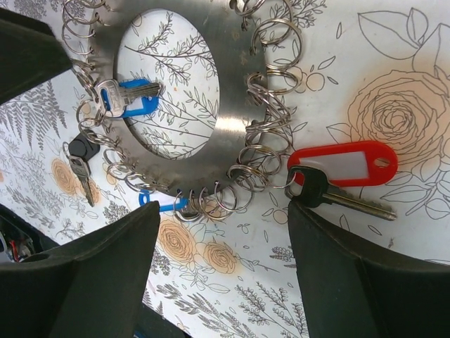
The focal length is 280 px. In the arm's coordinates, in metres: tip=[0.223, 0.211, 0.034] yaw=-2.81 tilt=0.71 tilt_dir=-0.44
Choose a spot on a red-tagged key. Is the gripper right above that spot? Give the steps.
Red-tagged key: at (344, 169)
Spot straight below the gripper: (242, 191)
Error right in the image ≈ 0.054 m
Error up in the image ≈ 0.026 m
Image right, in the arm's axes = (cos(yaw), sin(yaw)) = (cos(-2.81), sin(-2.81)) = (-0.946, -0.326)
Image up, in the arm's axes = (-sin(yaw), cos(yaw)) = (0.326, -0.946)
Move = error right · image right + error up · image up = 0.054 · (-0.946, -0.326) + 0.026 · (0.326, -0.946) = (-0.043, -0.042) m
New position = tip + move = (0.223, 0.211) + (-0.043, -0.042) = (0.180, 0.169) m
Distance to move = √((-0.043)² + (-0.042)²) = 0.060 m
Lined up (within 0.02 m)? 0.060 ≥ 0.02, so no
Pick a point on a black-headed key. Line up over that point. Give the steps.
Black-headed key: at (83, 158)
Spot straight below the gripper: (242, 191)
Error right in the image ≈ -0.157 m
Error up in the image ≈ -0.008 m, ignoring height (the point only appears above the landing spot because of the viewpoint)
Image right, in the arm's axes = (cos(yaw), sin(yaw)) = (cos(-2.81), sin(-2.81)) = (-0.946, -0.326)
Image up, in the arm's axes = (-sin(yaw), cos(yaw)) = (0.326, -0.946)
Move = error right · image right + error up · image up = -0.157 · (-0.946, -0.326) + (-0.008) · (0.326, -0.946) = (0.146, 0.059) m
New position = tip + move = (0.223, 0.211) + (0.146, 0.059) = (0.369, 0.270) m
Distance to move = √(0.146² + 0.059²) = 0.157 m
Already lined up (within 0.02 m)? 0.157 ≥ 0.02, so no
